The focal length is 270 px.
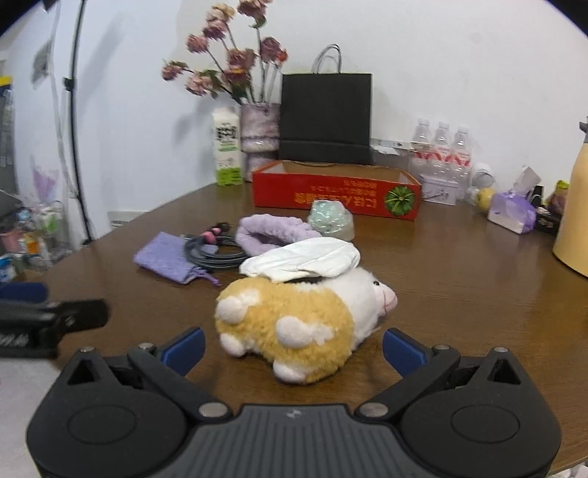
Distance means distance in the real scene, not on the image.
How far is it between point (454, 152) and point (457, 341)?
2.202 ft

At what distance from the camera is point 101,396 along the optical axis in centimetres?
5.0

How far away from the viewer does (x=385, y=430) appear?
48 millimetres

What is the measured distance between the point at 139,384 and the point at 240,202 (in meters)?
0.55

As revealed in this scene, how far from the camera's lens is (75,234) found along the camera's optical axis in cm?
133.3

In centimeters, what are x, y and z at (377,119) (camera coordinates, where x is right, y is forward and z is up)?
(24.9, 71.7, 44.1)

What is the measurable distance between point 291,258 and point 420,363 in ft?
0.46

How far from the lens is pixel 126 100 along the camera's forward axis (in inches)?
34.46

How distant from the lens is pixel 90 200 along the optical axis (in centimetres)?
118.6

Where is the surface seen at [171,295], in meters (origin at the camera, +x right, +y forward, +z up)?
(-0.133, 0.272, -0.032)

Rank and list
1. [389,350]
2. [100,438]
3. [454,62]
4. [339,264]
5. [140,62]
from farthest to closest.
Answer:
[140,62], [454,62], [339,264], [389,350], [100,438]

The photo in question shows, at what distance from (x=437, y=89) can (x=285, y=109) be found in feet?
1.53

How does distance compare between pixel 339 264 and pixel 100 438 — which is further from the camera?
pixel 339 264

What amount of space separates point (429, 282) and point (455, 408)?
27.5 cm

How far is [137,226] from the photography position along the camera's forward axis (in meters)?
0.47

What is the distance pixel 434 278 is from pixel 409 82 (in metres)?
0.67

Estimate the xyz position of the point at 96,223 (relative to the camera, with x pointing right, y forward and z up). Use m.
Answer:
(-1.128, 1.241, 0.241)

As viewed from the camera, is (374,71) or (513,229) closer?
(513,229)

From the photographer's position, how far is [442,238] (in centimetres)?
42.2

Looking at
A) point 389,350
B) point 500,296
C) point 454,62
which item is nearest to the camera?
point 389,350

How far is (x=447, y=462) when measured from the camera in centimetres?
3.5

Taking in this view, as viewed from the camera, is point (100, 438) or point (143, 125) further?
point (143, 125)

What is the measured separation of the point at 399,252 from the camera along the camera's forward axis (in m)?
0.37
